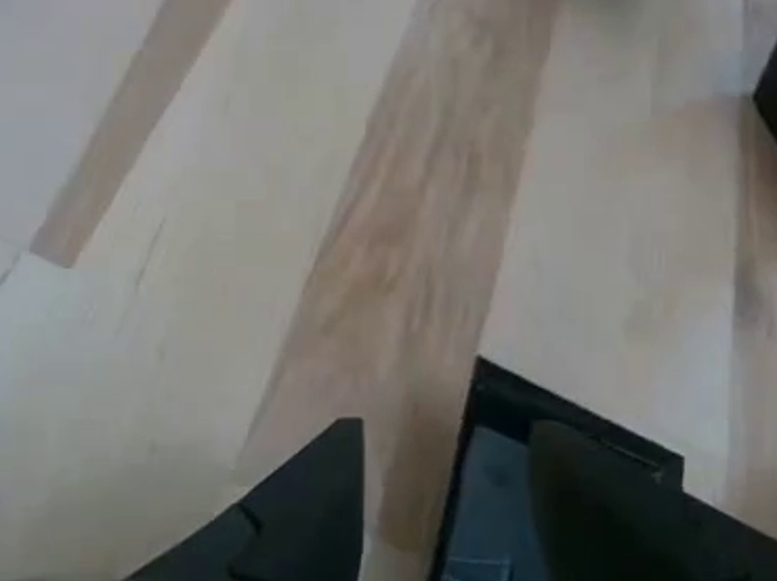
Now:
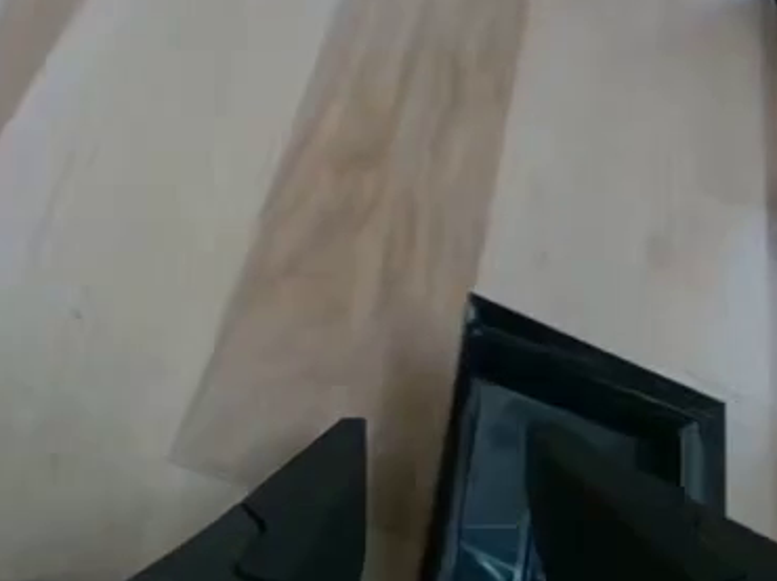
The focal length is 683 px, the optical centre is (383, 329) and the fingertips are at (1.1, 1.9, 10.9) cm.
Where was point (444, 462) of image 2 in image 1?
[448, 496]
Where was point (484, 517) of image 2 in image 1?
[477, 549]
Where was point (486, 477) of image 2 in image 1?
[485, 510]
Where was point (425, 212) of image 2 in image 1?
[440, 283]
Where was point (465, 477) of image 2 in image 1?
[465, 507]
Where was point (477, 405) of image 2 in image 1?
[479, 449]
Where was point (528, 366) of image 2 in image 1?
[521, 418]
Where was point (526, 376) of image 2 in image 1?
[520, 426]
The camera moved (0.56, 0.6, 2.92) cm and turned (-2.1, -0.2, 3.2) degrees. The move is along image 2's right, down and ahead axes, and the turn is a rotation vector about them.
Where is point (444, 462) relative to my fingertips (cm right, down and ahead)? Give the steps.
In image 1: (448, 496)
Lens distortion: small
Without the rotation = (448, 496) rotated by (2.1, 0.2, -3.2) degrees = (458, 466)
Parallax in x = 458 − 444 = 14 px
Pixels from centre = 458 − 383 = 75 px
Depth = (focal length × move right − pixels from centre × move ahead) ÷ parallax = (683 × 0.56 − 75 × 2.92) ÷ 14 = (382.48 − 219) ÷ 14 = 163.48 ÷ 14 = 11.7 cm
Right of the camera = (x − centre x) × depth ÷ focal length = (444 − 383) × 11.7 ÷ 683 = 1.0 cm
Down from the camera = (y − centre y) × depth ÷ focal length = (462 − 329) × 11.7 ÷ 683 = 2.3 cm
Offset = (right, down, depth) − fingertips = (1.0, 2.3, 11.7) − (1.1, 1.9, 10.9) = (-0.1, 0.4, 0.8) cm
Between the fingers? yes
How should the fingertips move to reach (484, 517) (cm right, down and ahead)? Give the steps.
In image 1: (477, 549)
Lens distortion: small, but the point shifts too little to triangulate reliably
Depth ≈ 12.4 cm
Right of the camera = (x − centre x) × depth ÷ focal length = (484 − 383) × 12.4 ÷ 683 = 1.8 cm
Down from the camera = (y − centre y) × depth ÷ focal length = (517 − 329) × 12.4 ÷ 683 = 3.4 cm
Offset = (right, down, depth) − fingertips = (1.8, 3.4, 12.4) − (1.1, 1.9, 10.9) = (0.7, 1.5, 1.5) cm
Between the fingers? no
